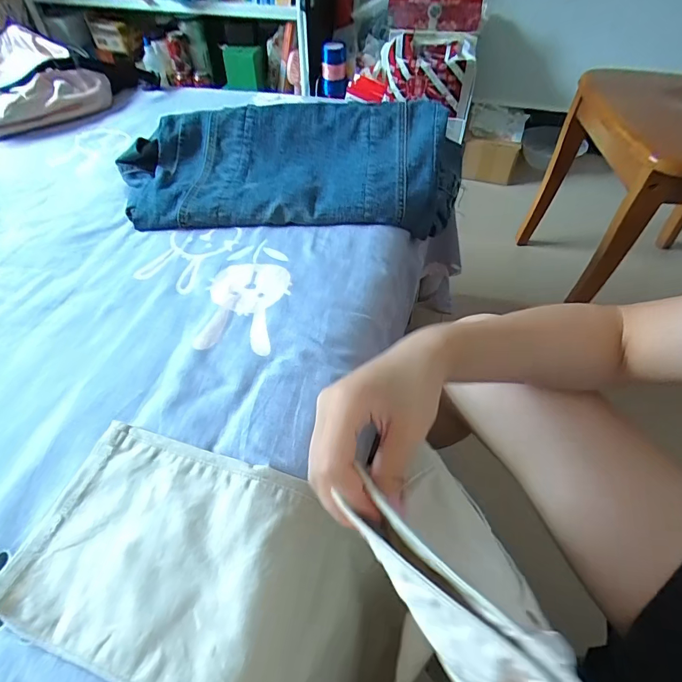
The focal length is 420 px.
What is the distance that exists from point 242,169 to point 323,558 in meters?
0.453

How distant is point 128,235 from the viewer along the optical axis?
0.508m

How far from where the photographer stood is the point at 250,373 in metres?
0.371

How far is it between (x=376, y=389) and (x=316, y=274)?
9.03 inches

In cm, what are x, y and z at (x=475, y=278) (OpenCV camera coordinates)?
(35.0, -16.2, 110.7)

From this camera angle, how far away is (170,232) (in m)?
0.501

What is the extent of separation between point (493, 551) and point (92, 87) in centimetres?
84.0

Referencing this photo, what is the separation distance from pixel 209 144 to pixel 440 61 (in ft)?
2.736

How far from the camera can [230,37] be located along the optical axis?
1.236 m

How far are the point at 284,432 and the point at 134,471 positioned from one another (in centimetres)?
11.1

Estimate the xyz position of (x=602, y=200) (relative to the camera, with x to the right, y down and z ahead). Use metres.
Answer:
(0.874, -0.469, 1.418)

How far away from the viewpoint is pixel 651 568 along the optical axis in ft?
1.142

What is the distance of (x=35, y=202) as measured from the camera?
55.0cm

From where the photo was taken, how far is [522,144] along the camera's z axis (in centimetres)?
129.9

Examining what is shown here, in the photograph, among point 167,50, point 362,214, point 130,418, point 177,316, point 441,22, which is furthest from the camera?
point 167,50

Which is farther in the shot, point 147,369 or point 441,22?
point 441,22

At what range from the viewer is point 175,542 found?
0.933ft

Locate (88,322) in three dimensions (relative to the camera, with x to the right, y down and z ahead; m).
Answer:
(-0.250, -0.019, 0.421)

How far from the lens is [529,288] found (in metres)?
1.125

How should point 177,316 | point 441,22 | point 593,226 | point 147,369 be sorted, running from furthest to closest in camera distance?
1. point 593,226
2. point 441,22
3. point 177,316
4. point 147,369

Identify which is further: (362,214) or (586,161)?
(586,161)

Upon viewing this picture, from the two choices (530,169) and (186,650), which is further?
(530,169)

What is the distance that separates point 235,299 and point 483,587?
12.86 inches
